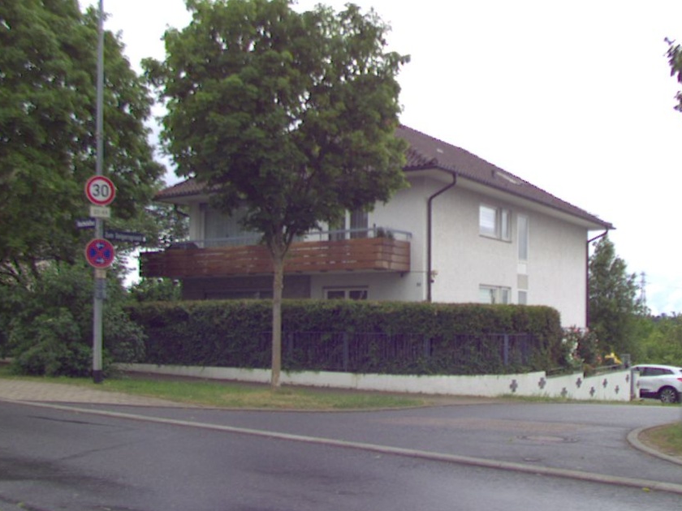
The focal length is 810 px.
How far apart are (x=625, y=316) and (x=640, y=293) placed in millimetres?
1612

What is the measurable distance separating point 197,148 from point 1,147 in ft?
21.5

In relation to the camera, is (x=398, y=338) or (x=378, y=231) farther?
(x=378, y=231)

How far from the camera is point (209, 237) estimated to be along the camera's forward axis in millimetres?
30673

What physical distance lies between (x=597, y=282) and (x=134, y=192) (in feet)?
90.1

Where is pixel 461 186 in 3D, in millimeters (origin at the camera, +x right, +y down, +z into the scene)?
(3900, -2144, 26054)

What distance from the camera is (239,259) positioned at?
87.8 feet

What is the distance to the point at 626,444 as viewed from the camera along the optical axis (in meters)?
9.46

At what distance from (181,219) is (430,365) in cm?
1625

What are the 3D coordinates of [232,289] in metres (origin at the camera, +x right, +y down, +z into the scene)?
(-3.77, 1.18, 28.76)

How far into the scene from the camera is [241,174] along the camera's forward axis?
1501 centimetres

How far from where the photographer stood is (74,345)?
1942 cm

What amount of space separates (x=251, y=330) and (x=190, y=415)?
383 inches

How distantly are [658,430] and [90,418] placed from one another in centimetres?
816

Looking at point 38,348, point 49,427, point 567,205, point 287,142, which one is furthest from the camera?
point 567,205

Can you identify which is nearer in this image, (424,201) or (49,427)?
(49,427)

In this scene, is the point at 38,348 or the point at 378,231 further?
the point at 378,231

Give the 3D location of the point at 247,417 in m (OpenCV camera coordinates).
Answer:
(-1.42, 2.42, 12.40)

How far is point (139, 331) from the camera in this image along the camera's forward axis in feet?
68.8

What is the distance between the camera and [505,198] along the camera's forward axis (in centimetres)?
2826

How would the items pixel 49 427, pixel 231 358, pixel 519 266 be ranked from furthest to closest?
pixel 519 266, pixel 231 358, pixel 49 427

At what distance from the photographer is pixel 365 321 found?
64.9 ft

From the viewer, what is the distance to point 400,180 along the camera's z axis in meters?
16.8
